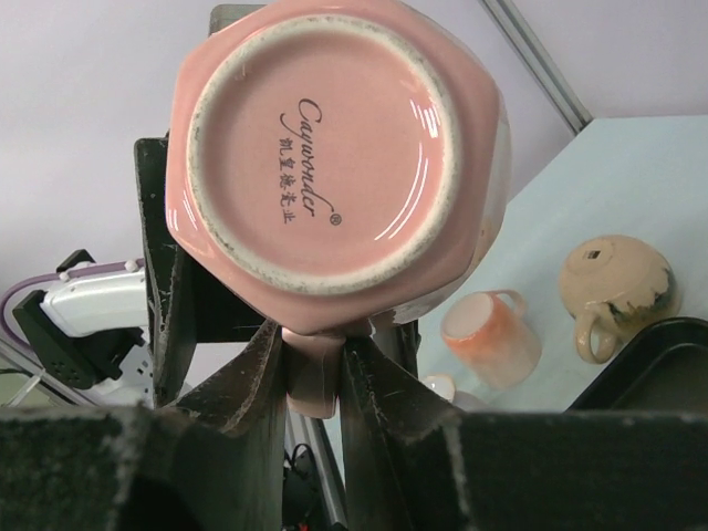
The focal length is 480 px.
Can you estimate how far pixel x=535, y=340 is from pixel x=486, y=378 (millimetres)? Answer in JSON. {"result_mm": 75}
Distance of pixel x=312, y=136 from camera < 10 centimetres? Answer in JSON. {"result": true}
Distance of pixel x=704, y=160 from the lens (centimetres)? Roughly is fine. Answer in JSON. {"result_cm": 62}
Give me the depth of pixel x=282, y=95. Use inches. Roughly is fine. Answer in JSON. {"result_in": 3}
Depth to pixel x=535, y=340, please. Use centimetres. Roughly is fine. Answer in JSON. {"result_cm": 58}
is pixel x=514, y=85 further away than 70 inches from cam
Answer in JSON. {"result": false}
